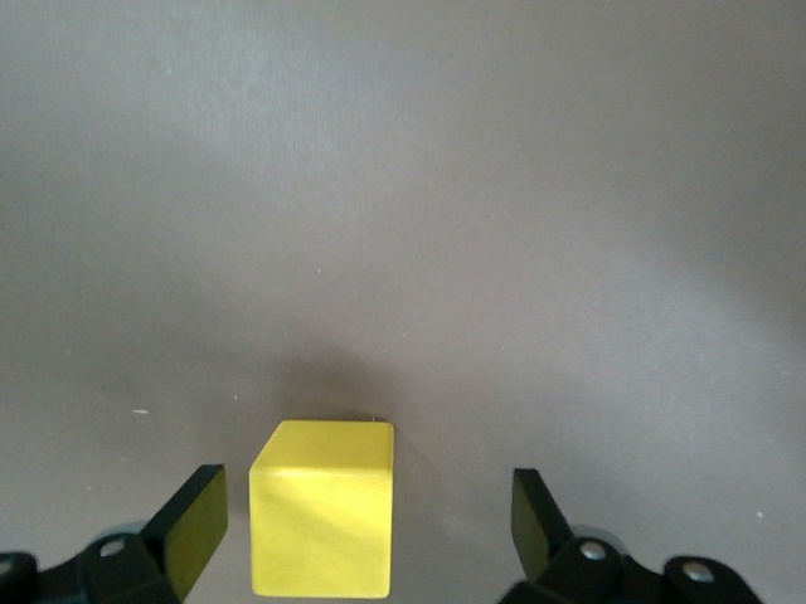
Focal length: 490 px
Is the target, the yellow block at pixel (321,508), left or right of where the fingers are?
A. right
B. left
B
